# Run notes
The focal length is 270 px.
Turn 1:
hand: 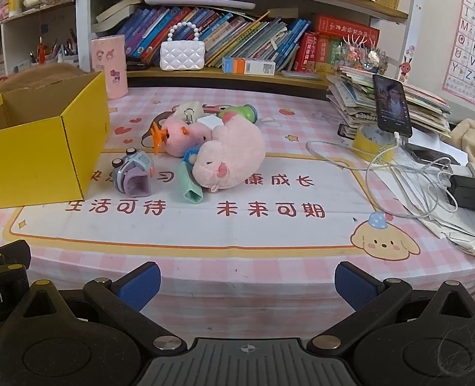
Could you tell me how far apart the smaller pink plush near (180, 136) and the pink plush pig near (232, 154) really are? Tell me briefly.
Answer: My estimate is 100 mm.
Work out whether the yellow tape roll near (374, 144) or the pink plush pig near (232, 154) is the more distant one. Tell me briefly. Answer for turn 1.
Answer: the yellow tape roll
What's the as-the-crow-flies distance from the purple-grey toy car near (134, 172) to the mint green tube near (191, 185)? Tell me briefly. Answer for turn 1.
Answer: Roughly 71 mm in a straight line.
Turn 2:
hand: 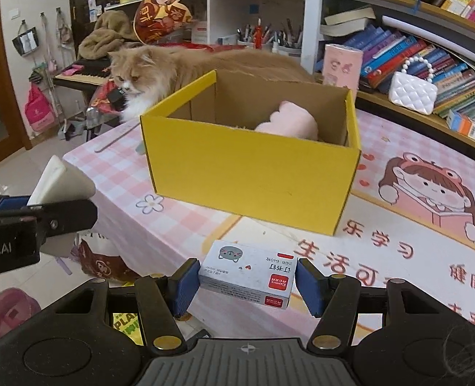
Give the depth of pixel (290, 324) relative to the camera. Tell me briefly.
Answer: 224 mm from the camera.
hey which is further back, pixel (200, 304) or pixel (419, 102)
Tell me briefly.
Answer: Pixel (419, 102) is further away.
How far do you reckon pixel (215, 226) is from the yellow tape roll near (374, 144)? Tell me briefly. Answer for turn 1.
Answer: Best guess: 324 mm.
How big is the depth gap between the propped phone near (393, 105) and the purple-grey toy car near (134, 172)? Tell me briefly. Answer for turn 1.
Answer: The propped phone near (393, 105) sits 153 mm further back.
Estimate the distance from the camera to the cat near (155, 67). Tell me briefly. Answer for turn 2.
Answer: Its depth is about 520 mm.
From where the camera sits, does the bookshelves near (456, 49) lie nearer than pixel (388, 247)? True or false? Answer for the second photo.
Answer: false
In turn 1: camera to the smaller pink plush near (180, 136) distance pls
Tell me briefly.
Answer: Somewhere near 378 mm.
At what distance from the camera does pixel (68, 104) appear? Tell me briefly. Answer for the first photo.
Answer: About 419 mm.
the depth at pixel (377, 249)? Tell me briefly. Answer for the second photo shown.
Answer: Pixel (377, 249) sits about 289 mm away.
